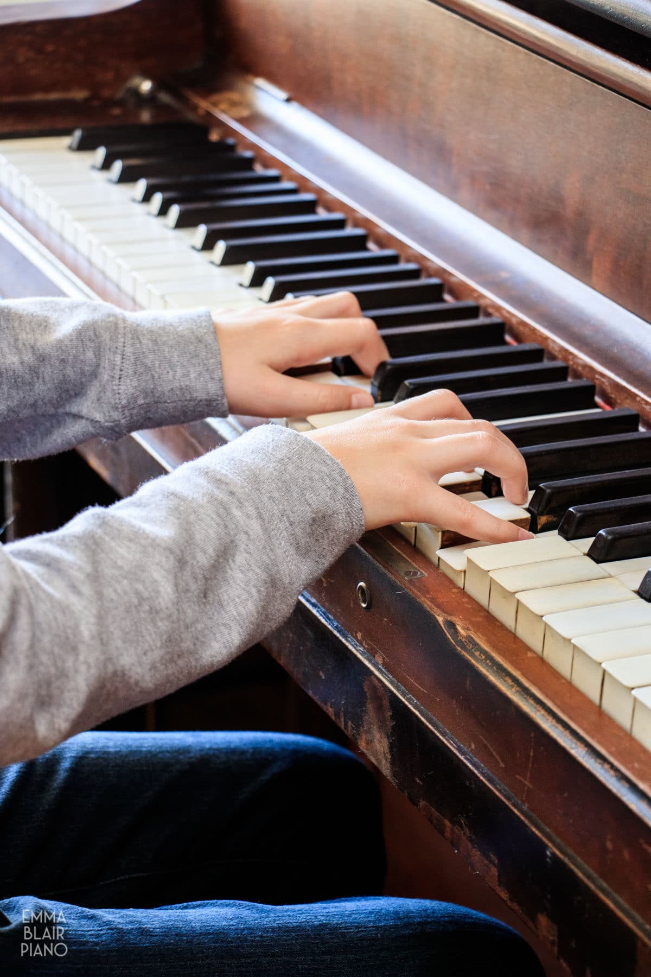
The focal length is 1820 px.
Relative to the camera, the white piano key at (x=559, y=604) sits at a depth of 71.2 centimeters.
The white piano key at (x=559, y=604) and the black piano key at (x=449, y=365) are 23.4 centimeters apart.
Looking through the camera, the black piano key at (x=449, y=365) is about 91.8 centimeters away.
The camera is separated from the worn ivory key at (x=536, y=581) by 72.9 centimeters.
